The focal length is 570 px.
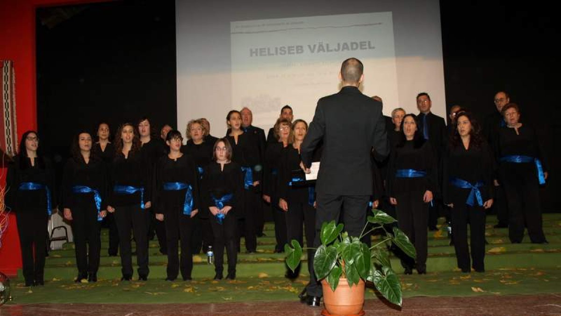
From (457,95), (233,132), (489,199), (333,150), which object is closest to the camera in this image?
(333,150)

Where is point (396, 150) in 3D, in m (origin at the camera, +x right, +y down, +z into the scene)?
(1.24, -0.08, 6.12)

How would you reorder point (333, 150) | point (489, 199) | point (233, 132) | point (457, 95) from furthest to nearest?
point (457, 95) > point (233, 132) > point (489, 199) > point (333, 150)

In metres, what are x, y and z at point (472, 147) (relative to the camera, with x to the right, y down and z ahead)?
(2.00, -0.11, 5.97)

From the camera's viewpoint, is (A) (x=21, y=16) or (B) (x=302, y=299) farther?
(A) (x=21, y=16)

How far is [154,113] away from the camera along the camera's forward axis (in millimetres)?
9281

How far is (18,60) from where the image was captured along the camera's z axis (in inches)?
299

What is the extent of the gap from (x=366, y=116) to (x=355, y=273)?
42.6 inches

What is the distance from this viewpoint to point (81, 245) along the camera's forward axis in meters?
6.37

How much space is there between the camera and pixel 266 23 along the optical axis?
8.92 metres

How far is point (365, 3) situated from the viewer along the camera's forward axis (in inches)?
345

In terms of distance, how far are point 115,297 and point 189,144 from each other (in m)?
2.51

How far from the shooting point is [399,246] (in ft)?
12.7

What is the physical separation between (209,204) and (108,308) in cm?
193

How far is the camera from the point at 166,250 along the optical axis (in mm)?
6969

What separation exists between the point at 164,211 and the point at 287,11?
414 cm

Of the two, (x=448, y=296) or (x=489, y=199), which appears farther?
(x=489, y=199)

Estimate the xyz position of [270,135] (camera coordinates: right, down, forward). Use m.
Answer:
(-0.14, -0.31, 7.84)

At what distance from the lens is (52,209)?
6504 millimetres

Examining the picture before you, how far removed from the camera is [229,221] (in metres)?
6.17

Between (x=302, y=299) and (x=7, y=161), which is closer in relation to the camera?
(x=302, y=299)

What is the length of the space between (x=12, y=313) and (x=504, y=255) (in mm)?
4830

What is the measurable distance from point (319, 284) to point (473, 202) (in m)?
2.49
